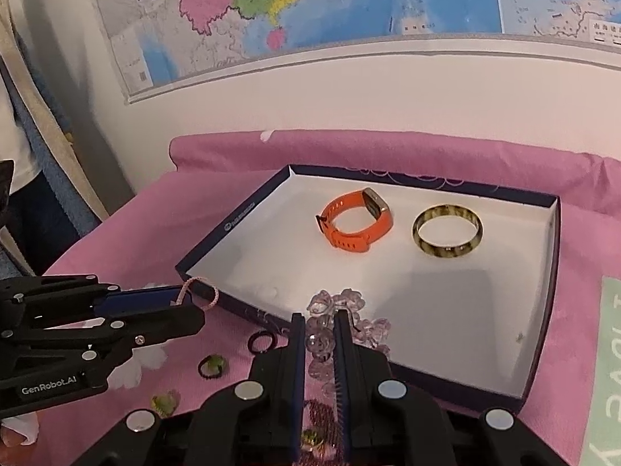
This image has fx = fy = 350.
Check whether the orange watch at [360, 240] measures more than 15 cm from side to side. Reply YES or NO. NO
